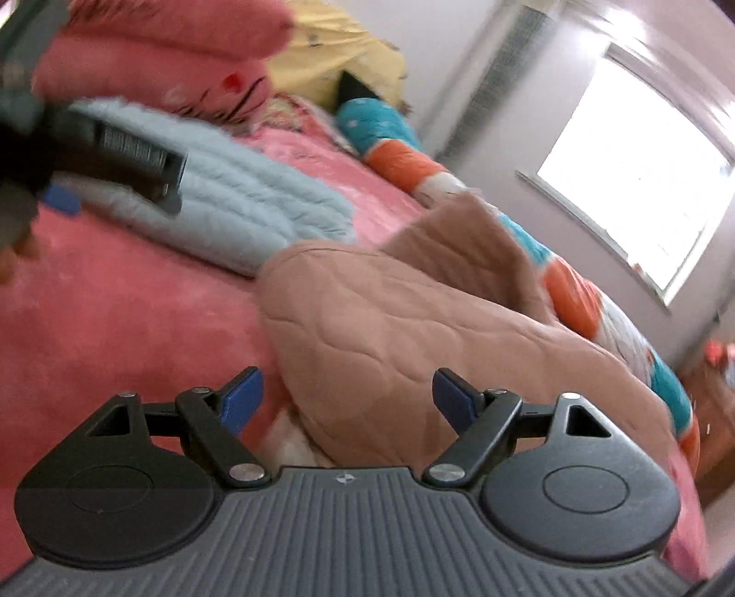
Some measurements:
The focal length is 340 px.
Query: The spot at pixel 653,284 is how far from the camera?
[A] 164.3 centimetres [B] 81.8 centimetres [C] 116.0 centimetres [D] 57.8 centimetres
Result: A
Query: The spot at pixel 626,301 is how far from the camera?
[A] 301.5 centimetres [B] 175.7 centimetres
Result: B
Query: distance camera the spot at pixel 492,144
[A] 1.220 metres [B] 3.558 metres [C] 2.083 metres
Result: C
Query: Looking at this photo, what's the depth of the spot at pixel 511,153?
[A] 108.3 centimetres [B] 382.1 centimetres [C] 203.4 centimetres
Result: C
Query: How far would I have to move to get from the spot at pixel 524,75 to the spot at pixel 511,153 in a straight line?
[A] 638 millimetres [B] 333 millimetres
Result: A
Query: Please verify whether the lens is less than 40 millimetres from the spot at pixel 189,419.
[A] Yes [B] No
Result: B
